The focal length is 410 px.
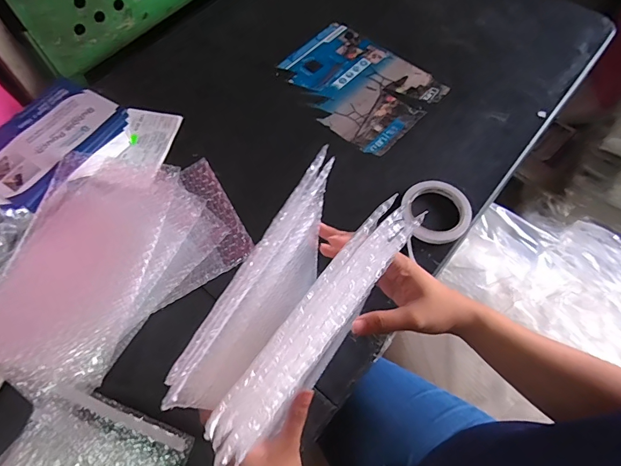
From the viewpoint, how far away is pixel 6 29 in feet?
2.48

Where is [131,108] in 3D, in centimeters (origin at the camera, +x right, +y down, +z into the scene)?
(-31.6, -21.9, 71.6)

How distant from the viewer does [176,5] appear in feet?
3.18

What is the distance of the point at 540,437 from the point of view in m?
0.23

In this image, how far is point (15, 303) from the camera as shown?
1.711 feet

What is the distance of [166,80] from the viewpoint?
76.2 cm

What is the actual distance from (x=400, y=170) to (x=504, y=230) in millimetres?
523

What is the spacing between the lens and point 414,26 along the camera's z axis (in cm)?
82.9

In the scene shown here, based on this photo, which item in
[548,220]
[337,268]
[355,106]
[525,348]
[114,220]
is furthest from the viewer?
[548,220]

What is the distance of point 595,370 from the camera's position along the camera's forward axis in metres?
0.35

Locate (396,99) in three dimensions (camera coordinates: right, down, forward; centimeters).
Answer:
(15.2, -23.6, 71.9)

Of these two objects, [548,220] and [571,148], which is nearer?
[548,220]

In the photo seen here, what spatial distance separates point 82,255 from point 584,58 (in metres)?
0.92

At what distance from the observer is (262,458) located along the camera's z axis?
374mm

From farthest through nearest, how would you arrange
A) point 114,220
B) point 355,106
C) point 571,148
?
1. point 571,148
2. point 355,106
3. point 114,220

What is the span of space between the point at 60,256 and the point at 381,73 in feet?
1.99

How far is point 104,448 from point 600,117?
178.8cm

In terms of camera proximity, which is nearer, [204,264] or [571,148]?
[204,264]

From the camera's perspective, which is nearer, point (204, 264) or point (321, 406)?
point (321, 406)

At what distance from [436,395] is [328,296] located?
384mm

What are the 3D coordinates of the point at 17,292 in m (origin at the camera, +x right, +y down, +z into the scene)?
(-0.381, 0.077, 0.529)

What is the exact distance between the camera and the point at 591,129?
1.40 metres

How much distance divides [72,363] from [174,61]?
574mm
